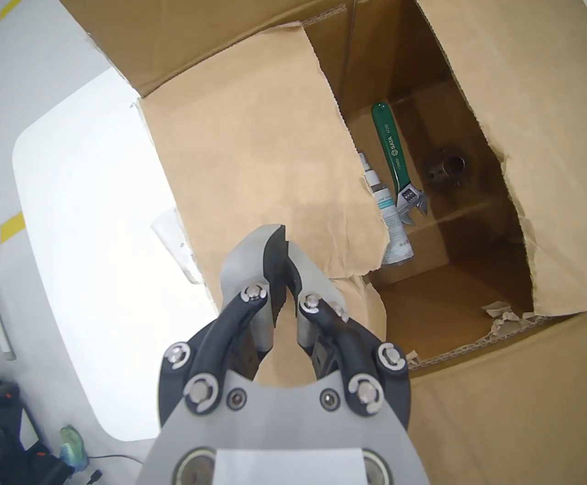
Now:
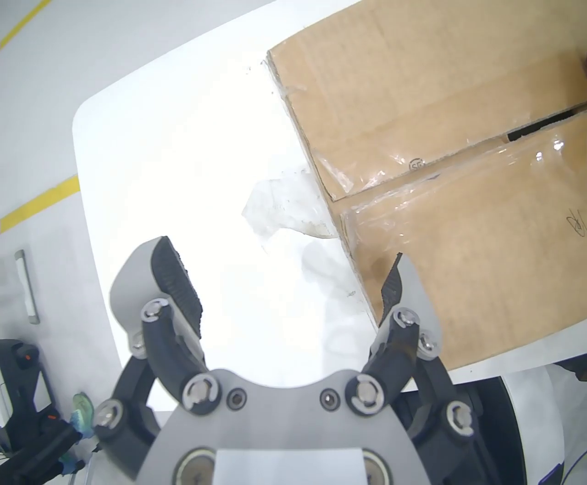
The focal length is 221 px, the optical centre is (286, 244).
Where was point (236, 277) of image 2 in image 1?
[188, 298]
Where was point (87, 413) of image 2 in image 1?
[77, 446]
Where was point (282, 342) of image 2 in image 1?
hidden
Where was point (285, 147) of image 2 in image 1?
hidden
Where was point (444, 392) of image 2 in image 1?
on the gripper
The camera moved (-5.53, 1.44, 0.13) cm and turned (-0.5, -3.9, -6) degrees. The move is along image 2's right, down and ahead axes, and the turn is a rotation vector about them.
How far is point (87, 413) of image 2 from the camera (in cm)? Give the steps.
Match in image 1: (77, 446)
Lens distortion: too large to triangulate
Estimated depth ≈ 117.6 cm
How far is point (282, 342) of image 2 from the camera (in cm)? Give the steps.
Match in image 1: hidden, so can't triangulate
Estimated depth ≈ 32.2 cm
